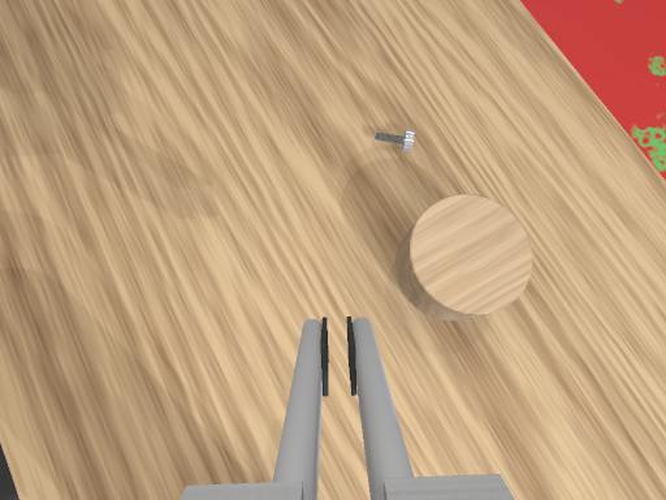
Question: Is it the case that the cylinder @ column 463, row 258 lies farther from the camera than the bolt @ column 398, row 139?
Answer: no

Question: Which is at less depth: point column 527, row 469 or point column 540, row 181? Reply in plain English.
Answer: Point column 527, row 469 and point column 540, row 181 differ in depth, and the closer of them is point column 527, row 469.

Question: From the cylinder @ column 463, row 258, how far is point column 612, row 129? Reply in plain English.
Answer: A string stretched from the cylinder @ column 463, row 258 to point column 612, row 129 would measure 15.1 cm.

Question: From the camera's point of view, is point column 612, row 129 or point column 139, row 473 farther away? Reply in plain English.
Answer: Ranking point column 139, row 473 and point column 612, row 129 by depth, the farther comes out as point column 612, row 129.

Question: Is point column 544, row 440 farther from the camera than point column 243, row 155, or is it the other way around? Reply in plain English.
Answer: Comparing point column 243, row 155 and point column 544, row 440, the more distant object is point column 243, row 155.

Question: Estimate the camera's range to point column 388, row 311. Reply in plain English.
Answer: In this image, the depth of point column 388, row 311 is roughly 21.5 cm.

